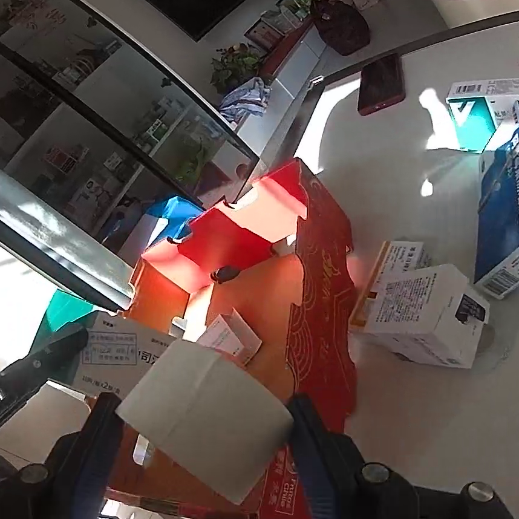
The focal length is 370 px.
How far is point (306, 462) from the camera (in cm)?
9.0
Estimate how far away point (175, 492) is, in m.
0.320
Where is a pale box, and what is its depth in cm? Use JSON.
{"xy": [206, 411], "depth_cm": 9.1}
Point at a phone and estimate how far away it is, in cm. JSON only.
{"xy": [381, 84], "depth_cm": 42.6}
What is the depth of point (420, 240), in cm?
27.4
